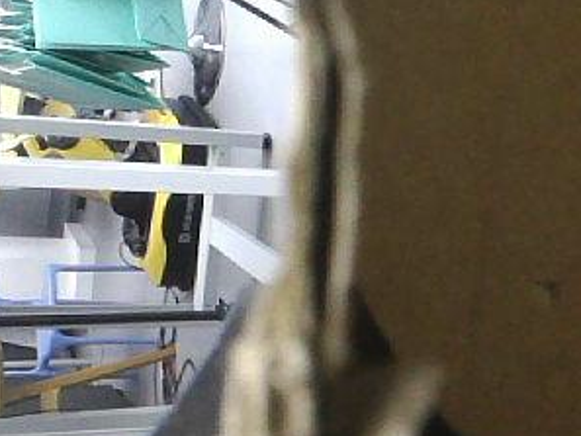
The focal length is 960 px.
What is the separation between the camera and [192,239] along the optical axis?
11.371 feet

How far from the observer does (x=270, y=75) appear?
3.045 metres

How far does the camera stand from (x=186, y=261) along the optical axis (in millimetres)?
3507

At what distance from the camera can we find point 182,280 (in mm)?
3517

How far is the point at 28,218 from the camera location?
5.192 metres

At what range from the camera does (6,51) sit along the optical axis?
2024 millimetres
